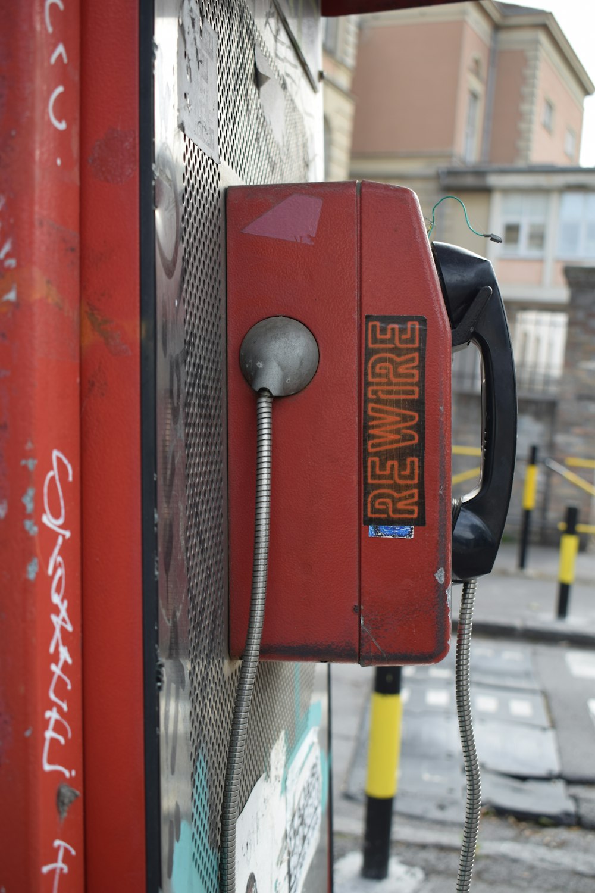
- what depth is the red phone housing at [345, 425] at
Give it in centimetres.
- about 82.8 cm
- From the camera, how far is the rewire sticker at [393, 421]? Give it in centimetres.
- about 82.3 cm
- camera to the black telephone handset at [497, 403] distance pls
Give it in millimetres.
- about 918 mm
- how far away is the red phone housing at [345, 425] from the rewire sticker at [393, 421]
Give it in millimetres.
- about 31 mm
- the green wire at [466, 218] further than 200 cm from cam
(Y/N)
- N
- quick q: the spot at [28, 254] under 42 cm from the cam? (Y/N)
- N
